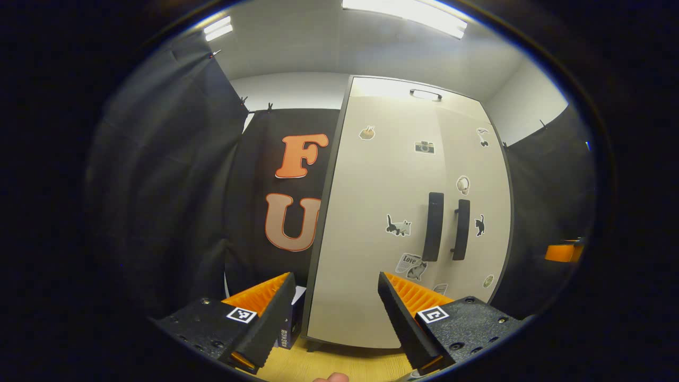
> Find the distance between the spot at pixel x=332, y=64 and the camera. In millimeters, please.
About 1440mm.
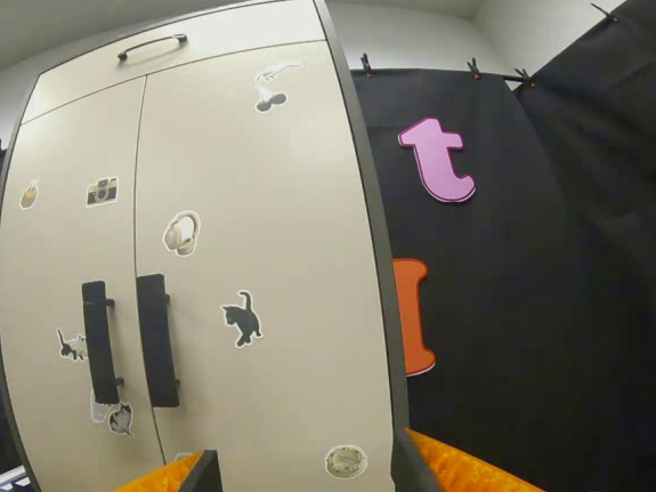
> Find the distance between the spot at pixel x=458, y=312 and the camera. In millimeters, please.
About 879mm.
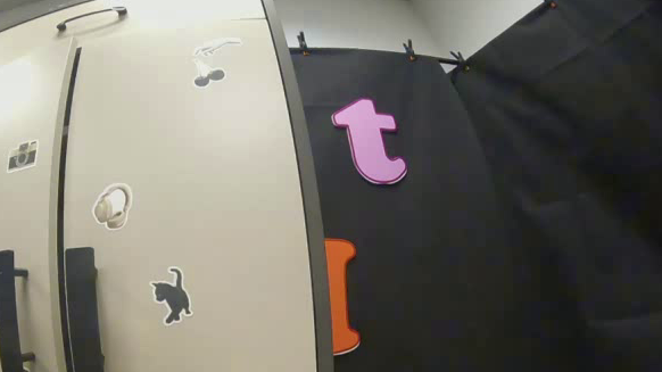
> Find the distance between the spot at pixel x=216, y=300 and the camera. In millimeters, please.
About 328mm.
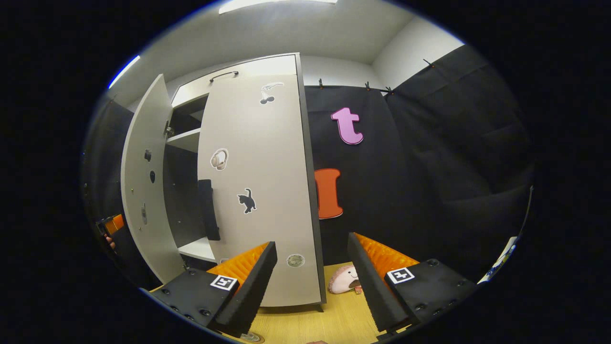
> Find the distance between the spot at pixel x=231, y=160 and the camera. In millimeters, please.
About 342mm.
